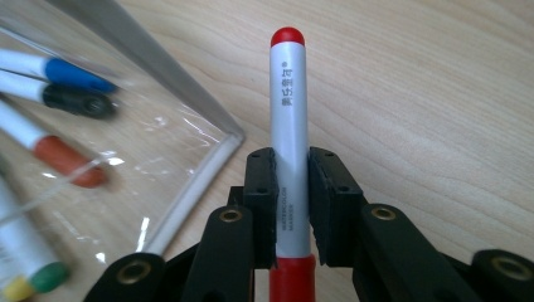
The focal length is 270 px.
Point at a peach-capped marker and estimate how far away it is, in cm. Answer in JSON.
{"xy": [51, 150], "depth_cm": 16.1}
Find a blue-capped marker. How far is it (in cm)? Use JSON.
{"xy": [54, 69], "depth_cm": 17.4}
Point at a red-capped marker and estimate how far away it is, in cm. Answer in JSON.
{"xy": [291, 278], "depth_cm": 8.9}
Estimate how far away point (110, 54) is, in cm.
19.2
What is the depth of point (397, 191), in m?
0.140
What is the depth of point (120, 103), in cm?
17.9
